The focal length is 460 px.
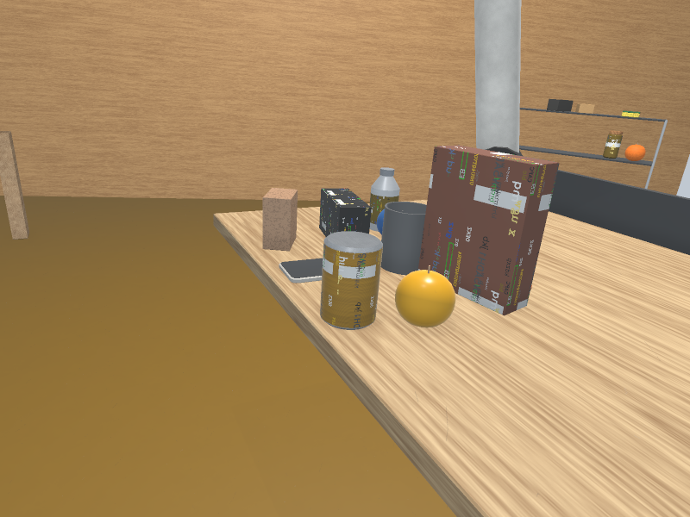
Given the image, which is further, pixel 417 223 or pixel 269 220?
pixel 269 220

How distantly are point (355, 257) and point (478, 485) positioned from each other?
0.890ft

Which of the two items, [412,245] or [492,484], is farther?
[412,245]

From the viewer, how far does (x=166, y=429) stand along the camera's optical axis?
143.5cm

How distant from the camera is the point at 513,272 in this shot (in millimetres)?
627

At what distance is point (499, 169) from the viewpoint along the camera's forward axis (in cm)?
61.6

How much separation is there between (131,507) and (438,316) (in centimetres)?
105.0

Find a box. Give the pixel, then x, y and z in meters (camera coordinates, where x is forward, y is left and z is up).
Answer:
(279, 219), at (0.818, 0.115, 0.069)

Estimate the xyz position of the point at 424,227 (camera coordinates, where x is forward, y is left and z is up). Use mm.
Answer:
(737, -127, 50)

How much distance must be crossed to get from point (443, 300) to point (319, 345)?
16.4 centimetres

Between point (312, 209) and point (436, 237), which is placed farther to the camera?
point (312, 209)

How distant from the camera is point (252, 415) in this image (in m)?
1.519

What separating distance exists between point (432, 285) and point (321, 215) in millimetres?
438

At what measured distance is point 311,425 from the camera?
1.496 m

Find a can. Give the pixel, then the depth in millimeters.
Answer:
(350,279), 556 millimeters

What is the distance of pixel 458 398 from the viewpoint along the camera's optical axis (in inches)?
18.44

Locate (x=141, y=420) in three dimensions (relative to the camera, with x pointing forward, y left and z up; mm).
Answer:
(1463, 645, -514)

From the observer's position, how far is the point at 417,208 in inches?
31.84

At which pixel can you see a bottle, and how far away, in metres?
[382, 194], 0.959 metres

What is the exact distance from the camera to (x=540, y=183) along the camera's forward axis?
597mm
